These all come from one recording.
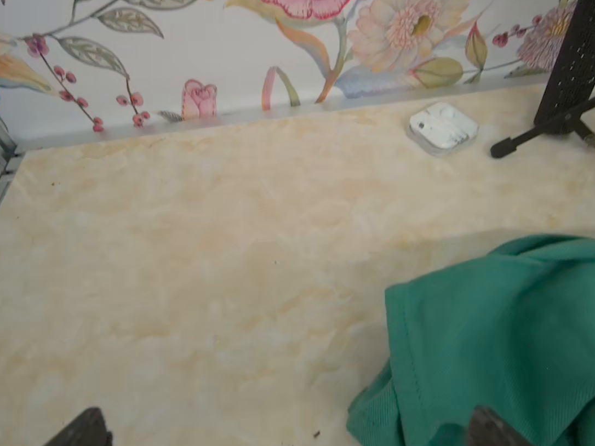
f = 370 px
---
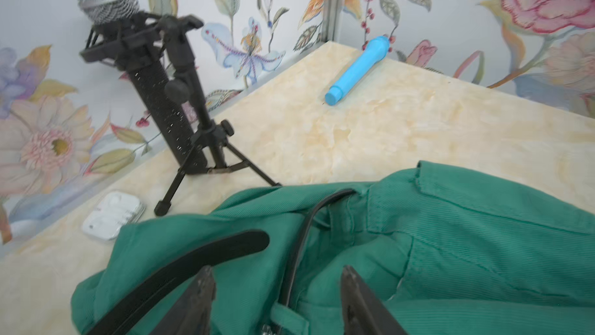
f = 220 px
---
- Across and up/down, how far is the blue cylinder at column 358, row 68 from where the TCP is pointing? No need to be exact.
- Right 17 centimeters, up 3 centimeters.
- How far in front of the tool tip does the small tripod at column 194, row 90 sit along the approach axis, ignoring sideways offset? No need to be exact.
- 16 centimeters.
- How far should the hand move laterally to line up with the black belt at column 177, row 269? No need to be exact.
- Left 9 centimeters.
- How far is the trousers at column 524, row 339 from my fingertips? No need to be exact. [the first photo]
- 21 centimeters.
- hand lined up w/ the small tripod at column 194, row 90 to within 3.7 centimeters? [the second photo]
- No.
